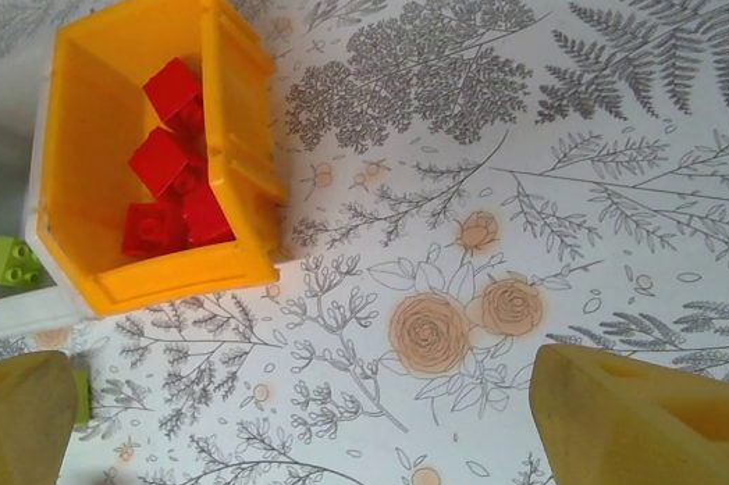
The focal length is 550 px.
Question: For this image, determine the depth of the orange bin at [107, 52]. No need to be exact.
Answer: From the lens, the orange bin is about 36 cm away.

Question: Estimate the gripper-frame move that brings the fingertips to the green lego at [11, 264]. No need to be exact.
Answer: Measured from the fingertips in the end effector's frame, the green lego at [11, 264] lies 20 cm left, 15 cm down and 24 cm forward.

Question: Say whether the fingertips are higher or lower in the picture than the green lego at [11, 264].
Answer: In the picture, the fingertips appear lower than the green lego at [11, 264].

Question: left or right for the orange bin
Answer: To line up with the orange bin, the gripper must shift left.

